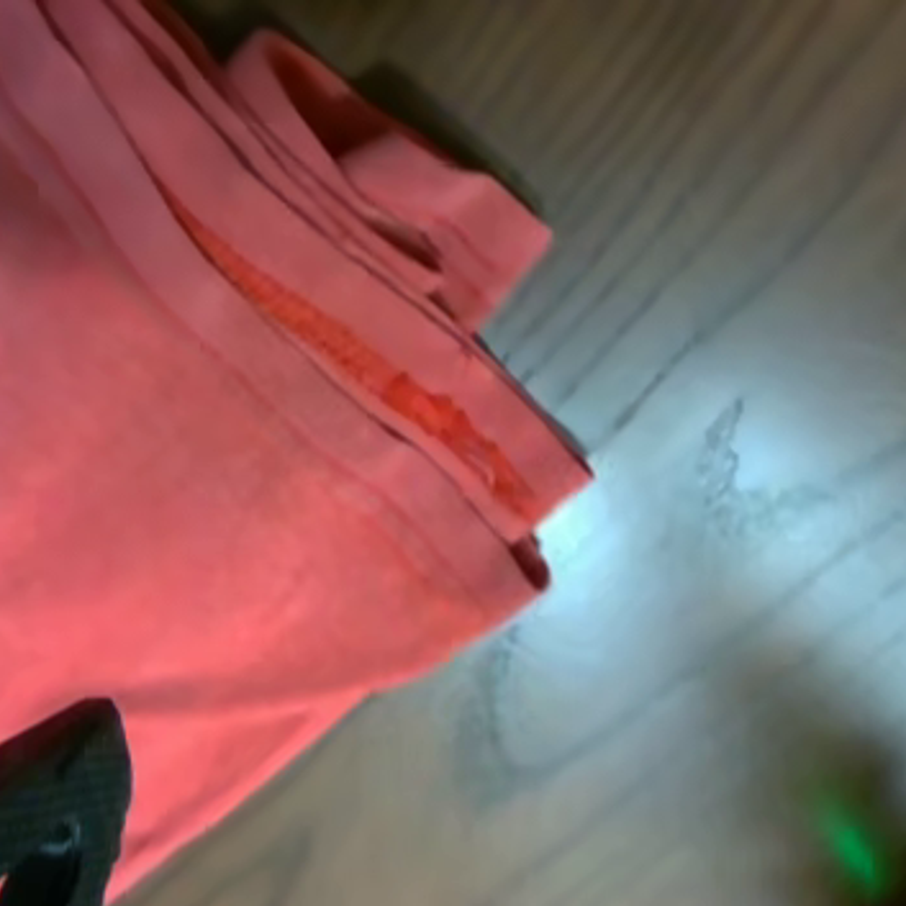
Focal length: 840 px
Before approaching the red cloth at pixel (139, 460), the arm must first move 7.9 cm left and 0.1 cm up.
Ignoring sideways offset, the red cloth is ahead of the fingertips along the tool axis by 8.0 cm.
